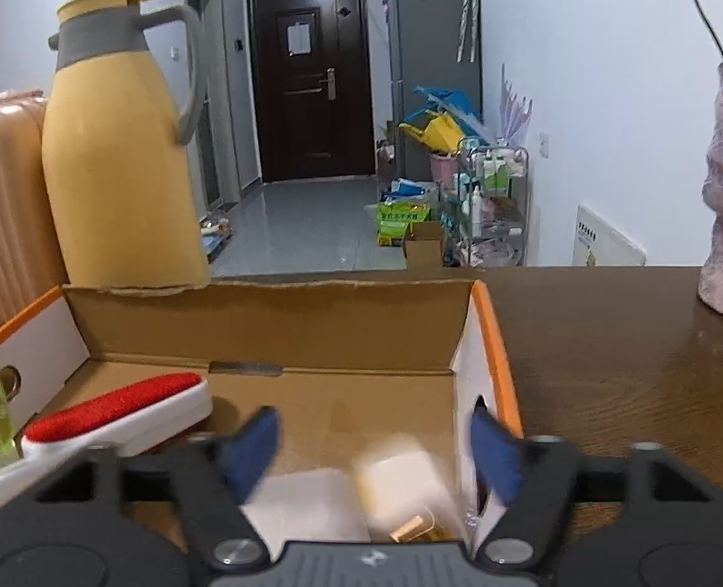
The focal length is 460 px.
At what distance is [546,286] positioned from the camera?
427 mm

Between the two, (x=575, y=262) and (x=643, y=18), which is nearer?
(x=643, y=18)

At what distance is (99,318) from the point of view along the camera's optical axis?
329 mm

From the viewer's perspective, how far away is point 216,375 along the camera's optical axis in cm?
32.1

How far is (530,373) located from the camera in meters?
0.303

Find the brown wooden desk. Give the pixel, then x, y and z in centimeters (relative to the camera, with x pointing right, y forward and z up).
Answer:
(652, 387), at (20.4, 27.3, -6.5)

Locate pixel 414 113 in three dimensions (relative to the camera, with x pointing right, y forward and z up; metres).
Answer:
(0.311, 2.627, 1.083)

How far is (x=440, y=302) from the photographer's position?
0.933 feet

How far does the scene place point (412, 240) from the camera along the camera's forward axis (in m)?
2.054

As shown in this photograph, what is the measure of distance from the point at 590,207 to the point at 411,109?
5.647 ft

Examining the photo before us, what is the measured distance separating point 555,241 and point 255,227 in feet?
7.923

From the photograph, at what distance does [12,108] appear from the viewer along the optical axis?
0.313m

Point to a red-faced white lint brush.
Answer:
(118, 414)

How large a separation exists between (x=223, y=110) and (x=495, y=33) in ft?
8.092

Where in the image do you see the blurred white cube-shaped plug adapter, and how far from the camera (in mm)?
[405,486], 173 mm

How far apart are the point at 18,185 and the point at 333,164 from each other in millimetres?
4293

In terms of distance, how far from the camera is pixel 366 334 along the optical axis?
11.85 inches

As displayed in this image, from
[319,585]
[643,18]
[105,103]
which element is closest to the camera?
[319,585]

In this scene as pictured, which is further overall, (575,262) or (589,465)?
(575,262)

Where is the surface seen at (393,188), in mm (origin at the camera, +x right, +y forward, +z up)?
(196, 2800, 649)
